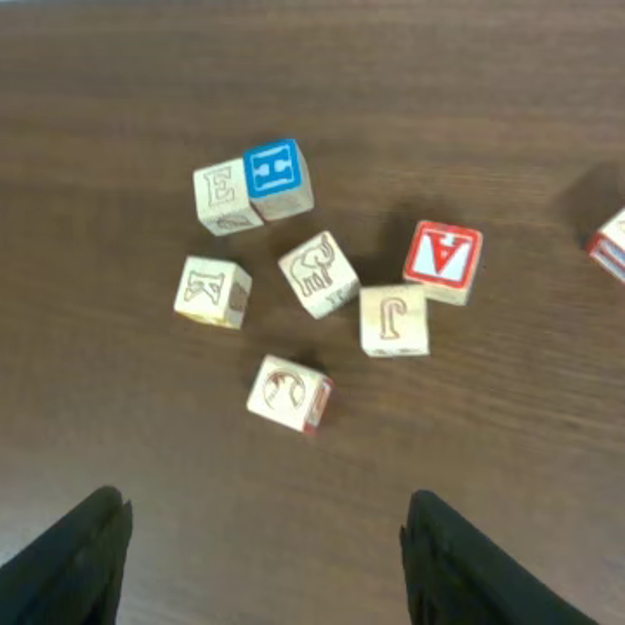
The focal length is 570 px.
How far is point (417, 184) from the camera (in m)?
0.310
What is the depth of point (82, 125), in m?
0.396
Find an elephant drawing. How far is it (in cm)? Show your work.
Location: (311, 266)
Endpoints: (292, 277), (334, 256)
Apparent span = sqrt((334 - 292)**2 + (277 - 256)**2) = 47 px
Real span ~ 2.3 cm
Depth = focal length * real span / apparent span = 570 * 2.3 / 47 = 27.9 cm
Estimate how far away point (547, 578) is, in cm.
24.8
